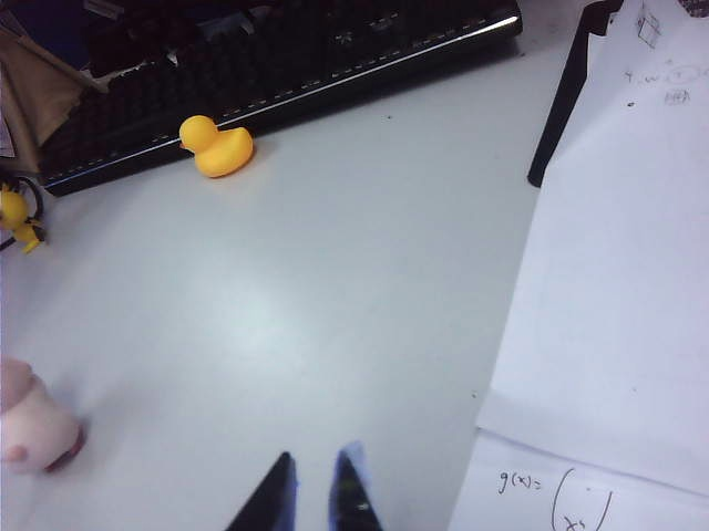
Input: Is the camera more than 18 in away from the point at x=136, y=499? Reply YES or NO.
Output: NO
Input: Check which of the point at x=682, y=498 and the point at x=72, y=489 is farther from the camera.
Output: The point at x=72, y=489
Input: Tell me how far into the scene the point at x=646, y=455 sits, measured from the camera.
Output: 6 in
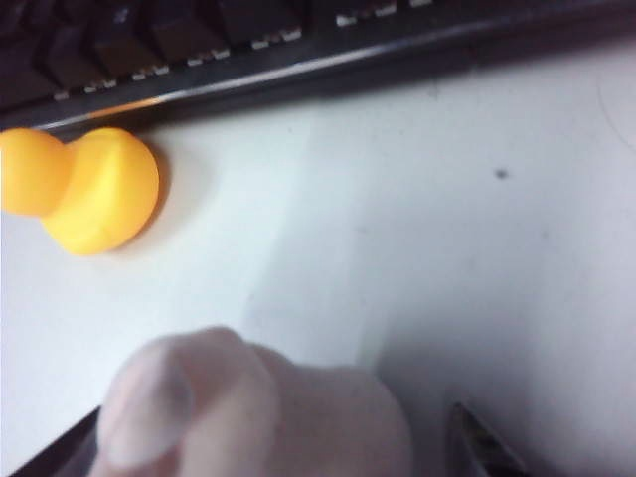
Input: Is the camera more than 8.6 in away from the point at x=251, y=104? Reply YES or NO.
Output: NO
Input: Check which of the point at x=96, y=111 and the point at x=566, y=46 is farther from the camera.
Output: The point at x=96, y=111
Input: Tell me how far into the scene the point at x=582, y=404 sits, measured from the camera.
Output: 4 in
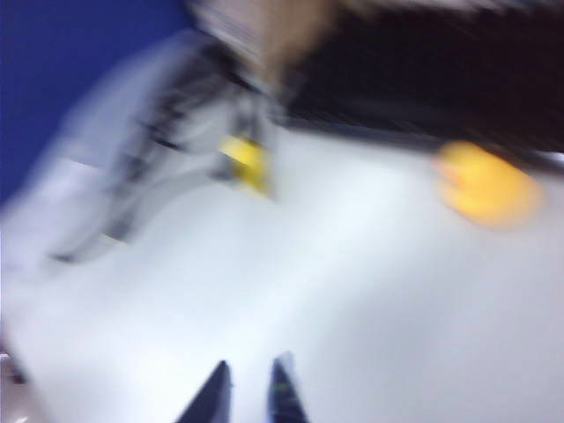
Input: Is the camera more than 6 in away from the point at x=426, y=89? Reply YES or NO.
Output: YES
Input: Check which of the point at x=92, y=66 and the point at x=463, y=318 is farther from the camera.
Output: The point at x=92, y=66
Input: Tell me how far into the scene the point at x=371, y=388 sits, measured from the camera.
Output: 9 in
